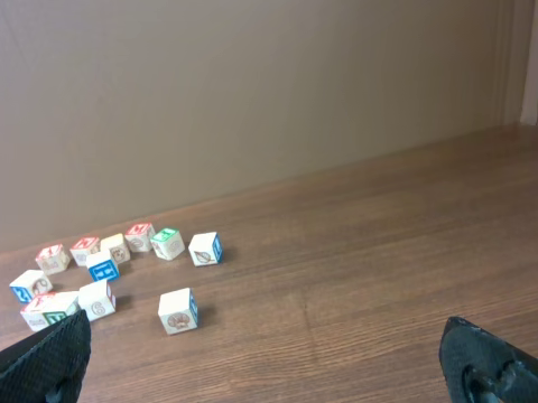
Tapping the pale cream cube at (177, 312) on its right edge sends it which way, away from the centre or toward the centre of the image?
Away from the centre
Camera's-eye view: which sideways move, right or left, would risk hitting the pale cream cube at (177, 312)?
Left
